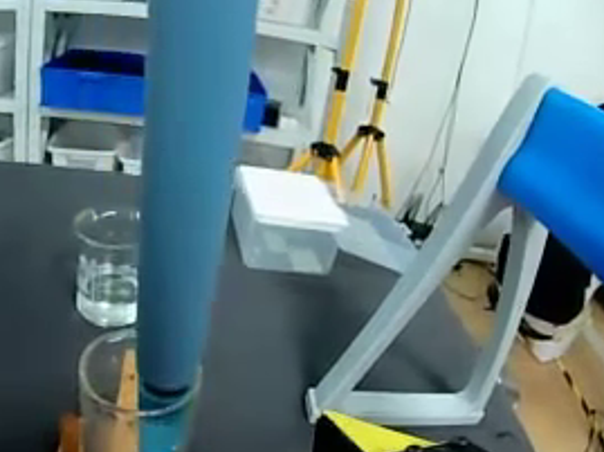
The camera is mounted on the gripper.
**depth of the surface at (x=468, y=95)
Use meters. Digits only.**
2.48

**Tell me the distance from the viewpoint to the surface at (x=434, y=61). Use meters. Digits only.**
2.35

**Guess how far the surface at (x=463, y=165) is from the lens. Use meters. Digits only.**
2.67

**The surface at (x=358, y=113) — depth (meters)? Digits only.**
2.37

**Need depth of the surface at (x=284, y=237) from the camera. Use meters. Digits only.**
0.49

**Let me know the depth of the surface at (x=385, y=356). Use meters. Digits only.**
0.43

